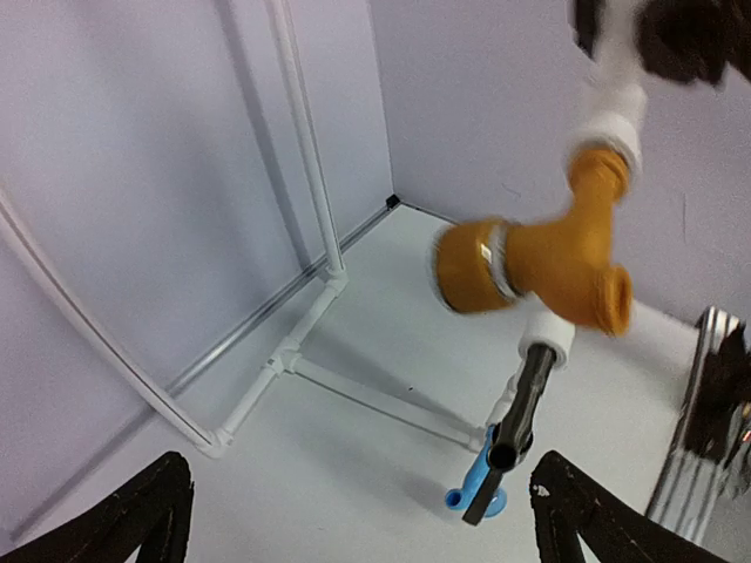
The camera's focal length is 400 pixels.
**Which lateral direction should the end effector move to get clear of the brass-gold faucet at (540, 252)?**
Left

**Starting at the black faucet at (522, 411) in the picture, would you move down or up to reach the brass-gold faucet at (540, 252)?**
Up

**In camera depth, does carrying the black faucet at (522, 411) to the brass-gold faucet at (540, 252) take it farther from the lens or closer to the lens?**
Closer

